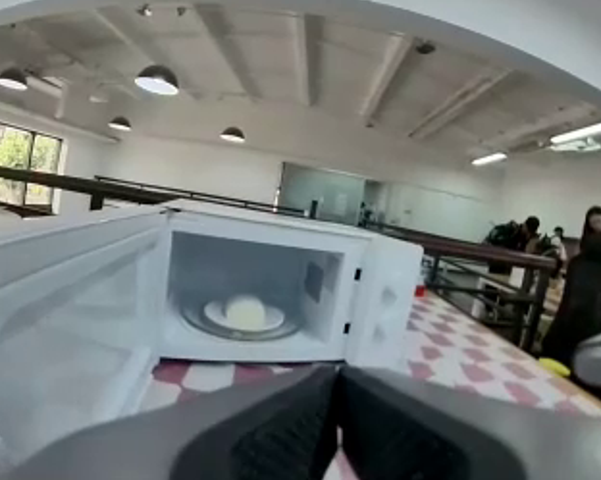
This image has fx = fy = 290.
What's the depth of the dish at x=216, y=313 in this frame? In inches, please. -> About 22 in
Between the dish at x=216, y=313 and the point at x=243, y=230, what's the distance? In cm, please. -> About 20 cm
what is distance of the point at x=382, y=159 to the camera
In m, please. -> About 5.21 m
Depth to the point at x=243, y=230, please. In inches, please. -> About 18 in
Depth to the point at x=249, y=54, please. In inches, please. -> About 174 in
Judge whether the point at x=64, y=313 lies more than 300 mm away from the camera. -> No
